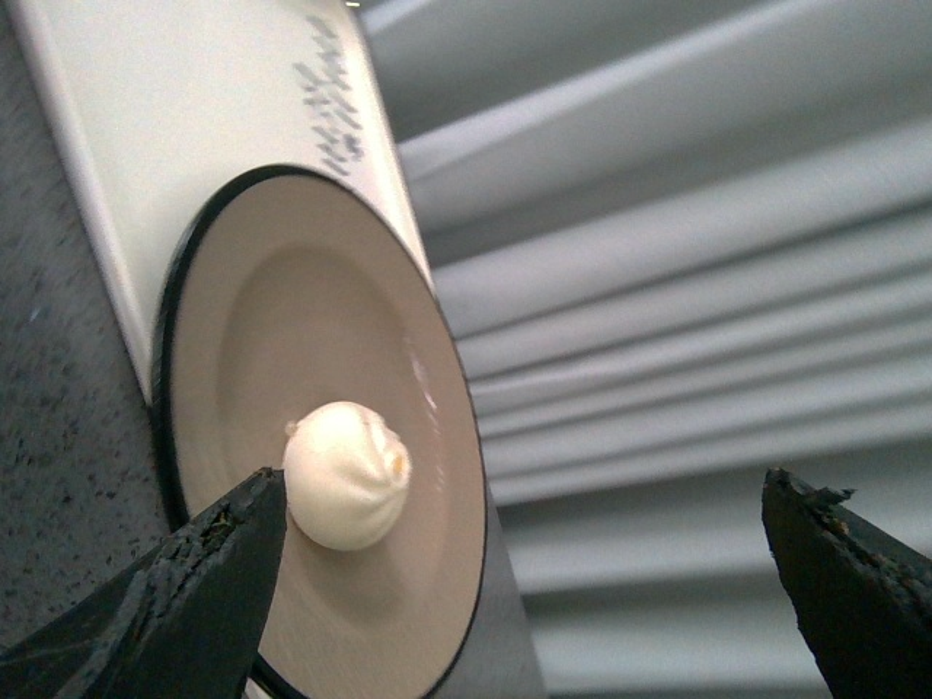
For moving the grey-beige plate at pixel (x=299, y=306) to the cream-white bun, state the direction in the image: up or down.
Down
Are the gripper's fingertips right or left of the cream-white bun from this viewpoint?
Right
What direction should the gripper shift laterally to get farther from the grey-beige plate at pixel (x=299, y=306)?
Right
